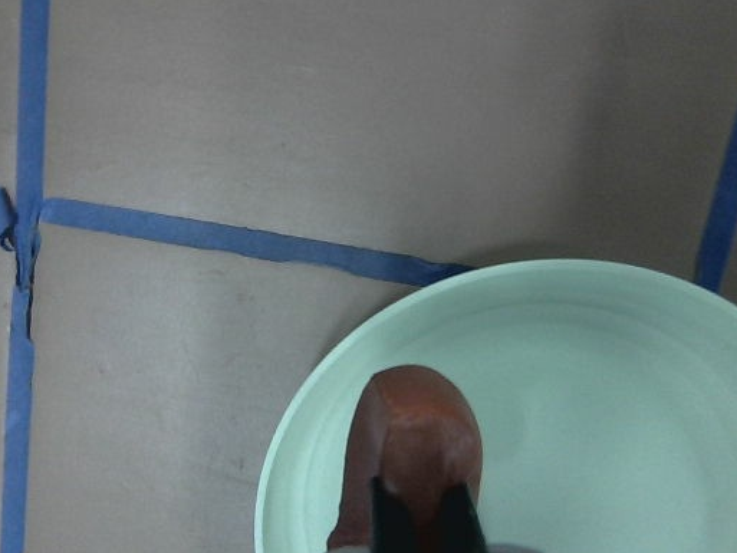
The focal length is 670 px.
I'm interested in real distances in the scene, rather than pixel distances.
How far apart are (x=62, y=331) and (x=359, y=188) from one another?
0.120 meters

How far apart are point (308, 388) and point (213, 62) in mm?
110

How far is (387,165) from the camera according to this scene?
22.1 cm

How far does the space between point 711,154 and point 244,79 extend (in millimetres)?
151

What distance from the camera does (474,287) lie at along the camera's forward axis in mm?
212

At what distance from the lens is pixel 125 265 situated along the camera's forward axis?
235 millimetres

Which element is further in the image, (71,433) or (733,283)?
(71,433)

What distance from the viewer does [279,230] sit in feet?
0.757

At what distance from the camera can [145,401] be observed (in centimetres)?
24.7

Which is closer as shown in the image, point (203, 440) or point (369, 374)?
point (369, 374)

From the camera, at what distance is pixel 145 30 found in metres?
0.216

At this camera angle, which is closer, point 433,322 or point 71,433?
point 433,322

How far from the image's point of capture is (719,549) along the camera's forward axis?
238mm

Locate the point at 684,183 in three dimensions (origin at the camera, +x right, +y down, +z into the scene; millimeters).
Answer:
(102, -30, 215)

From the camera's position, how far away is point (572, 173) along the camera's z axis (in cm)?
21.7

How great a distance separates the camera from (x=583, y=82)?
0.209m

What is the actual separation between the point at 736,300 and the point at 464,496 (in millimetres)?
132

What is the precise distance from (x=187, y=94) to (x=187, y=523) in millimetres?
161

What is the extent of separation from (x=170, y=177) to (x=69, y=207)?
0.039 meters

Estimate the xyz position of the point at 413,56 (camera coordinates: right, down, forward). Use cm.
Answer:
(1.4, -6.9, 21.2)

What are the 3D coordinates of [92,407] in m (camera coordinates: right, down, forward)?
(-0.103, 0.049, 0.250)
